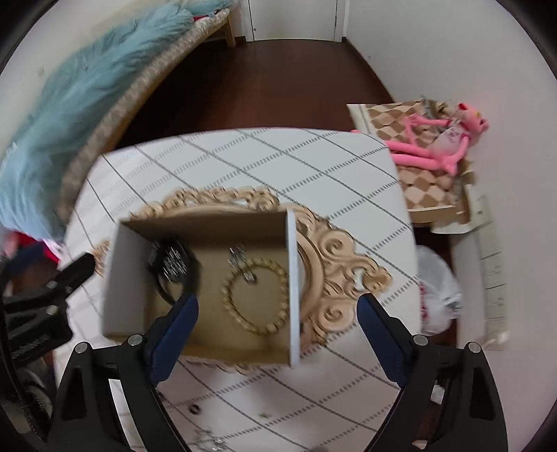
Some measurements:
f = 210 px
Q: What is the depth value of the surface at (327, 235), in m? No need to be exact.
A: 0.24 meters
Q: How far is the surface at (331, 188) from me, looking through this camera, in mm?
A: 256 millimeters
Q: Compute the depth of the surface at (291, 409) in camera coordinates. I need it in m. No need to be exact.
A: 0.17 meters
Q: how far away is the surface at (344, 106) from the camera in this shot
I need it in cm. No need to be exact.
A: 97 centimeters
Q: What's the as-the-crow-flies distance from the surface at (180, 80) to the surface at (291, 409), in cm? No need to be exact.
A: 188 centimeters
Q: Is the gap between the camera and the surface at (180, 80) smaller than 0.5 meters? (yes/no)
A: no
